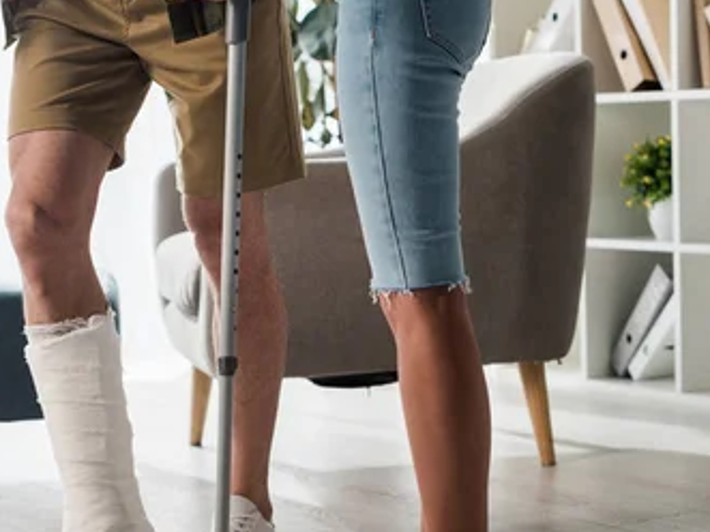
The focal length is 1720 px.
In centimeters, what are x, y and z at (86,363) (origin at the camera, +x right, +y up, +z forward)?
(-31, -11, 201)

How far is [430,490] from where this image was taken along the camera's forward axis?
1.79m

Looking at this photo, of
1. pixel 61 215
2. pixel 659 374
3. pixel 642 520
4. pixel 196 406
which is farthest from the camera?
pixel 659 374

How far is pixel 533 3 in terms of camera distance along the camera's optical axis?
4.18m

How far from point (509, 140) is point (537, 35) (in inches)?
45.9

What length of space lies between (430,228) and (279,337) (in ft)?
1.79

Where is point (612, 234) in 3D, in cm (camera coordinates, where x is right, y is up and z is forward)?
(60, 7, 402)

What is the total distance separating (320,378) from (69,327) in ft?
3.58

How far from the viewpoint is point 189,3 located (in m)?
2.04

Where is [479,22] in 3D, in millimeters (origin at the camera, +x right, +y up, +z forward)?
(129, 253, 1801)

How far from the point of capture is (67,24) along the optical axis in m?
2.10

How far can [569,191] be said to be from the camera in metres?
3.04

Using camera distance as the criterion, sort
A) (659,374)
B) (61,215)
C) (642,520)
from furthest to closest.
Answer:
(659,374) → (642,520) → (61,215)

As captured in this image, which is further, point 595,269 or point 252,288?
point 595,269

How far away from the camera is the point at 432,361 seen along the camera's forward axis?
1777 mm

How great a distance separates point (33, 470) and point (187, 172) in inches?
47.0

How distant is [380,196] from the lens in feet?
5.83

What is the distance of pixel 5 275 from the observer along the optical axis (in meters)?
3.08

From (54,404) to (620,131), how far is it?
2.25 m

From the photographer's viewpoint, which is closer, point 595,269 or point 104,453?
point 104,453

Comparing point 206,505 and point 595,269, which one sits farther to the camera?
point 595,269

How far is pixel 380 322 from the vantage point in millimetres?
2984

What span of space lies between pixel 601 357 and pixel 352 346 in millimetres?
1188
